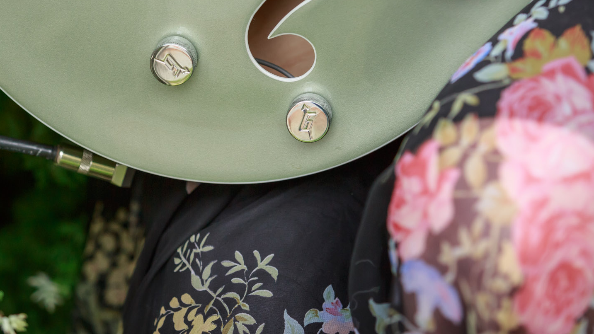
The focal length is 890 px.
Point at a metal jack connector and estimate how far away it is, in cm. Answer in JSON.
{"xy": [93, 165], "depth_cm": 44.4}
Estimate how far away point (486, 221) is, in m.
0.31
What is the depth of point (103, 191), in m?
0.51
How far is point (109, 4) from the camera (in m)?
0.40
